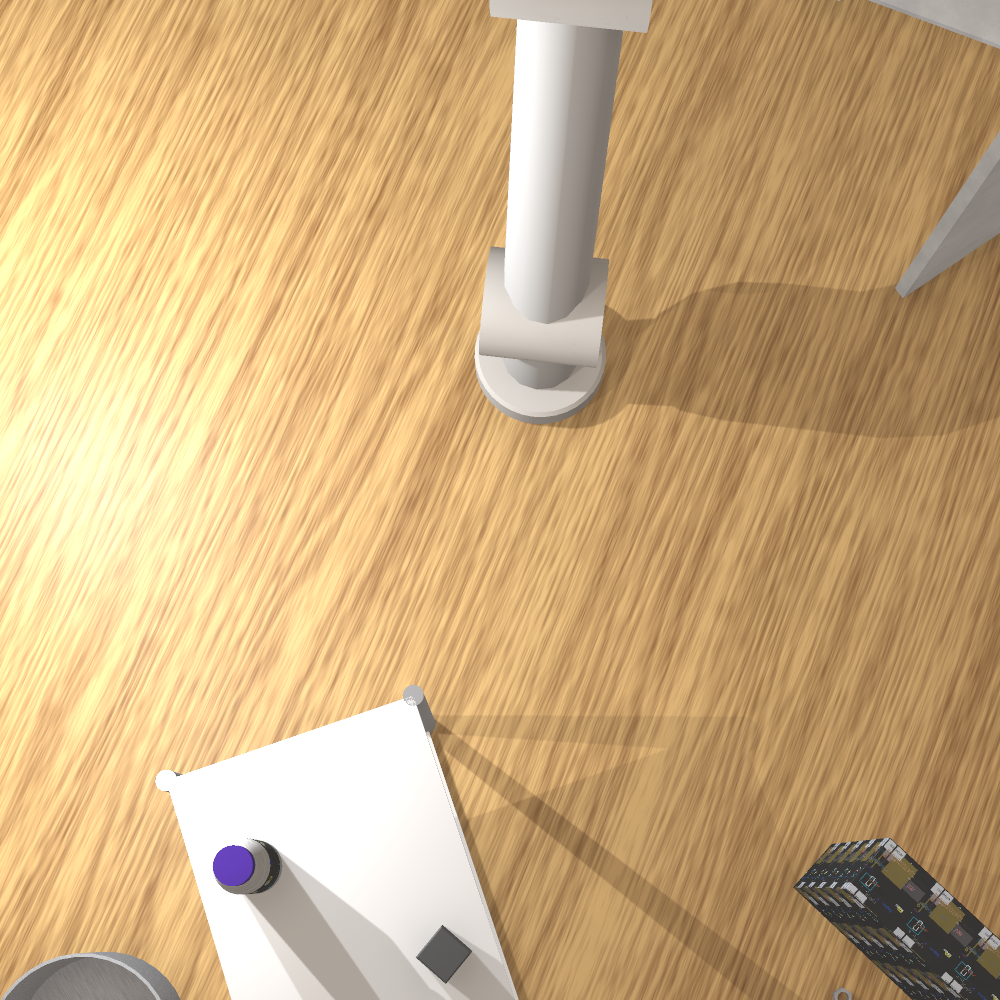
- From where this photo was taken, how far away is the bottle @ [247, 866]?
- 1.25 meters
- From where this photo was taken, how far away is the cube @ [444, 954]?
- 1.32 meters
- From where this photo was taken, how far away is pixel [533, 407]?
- 1.69 meters
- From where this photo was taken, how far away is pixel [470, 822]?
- 1.63 meters
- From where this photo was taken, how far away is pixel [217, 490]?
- 1.71 meters
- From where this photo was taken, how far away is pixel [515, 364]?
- 1.65 meters
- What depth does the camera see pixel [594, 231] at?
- 1.44 meters
